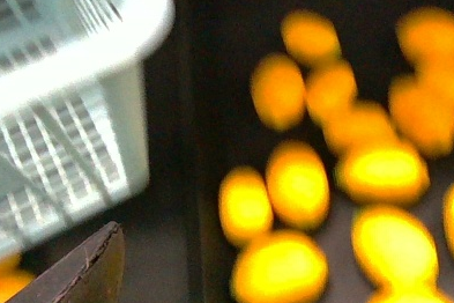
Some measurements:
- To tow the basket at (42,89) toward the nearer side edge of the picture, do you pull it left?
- yes
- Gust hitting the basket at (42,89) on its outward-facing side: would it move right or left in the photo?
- right
